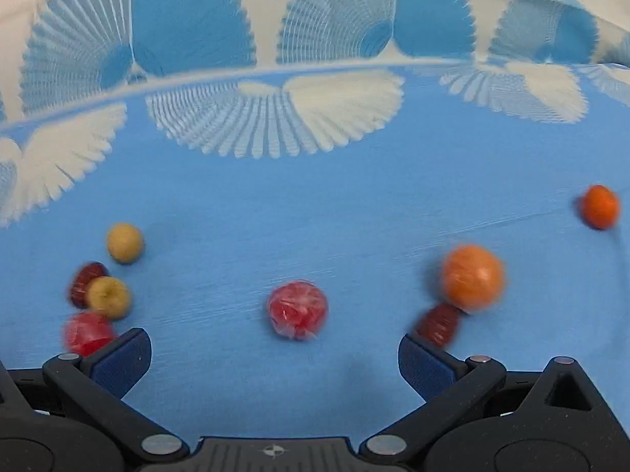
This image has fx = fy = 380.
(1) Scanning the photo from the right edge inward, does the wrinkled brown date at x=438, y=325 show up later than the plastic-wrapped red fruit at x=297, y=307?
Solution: no
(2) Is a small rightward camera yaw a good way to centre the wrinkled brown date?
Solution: yes
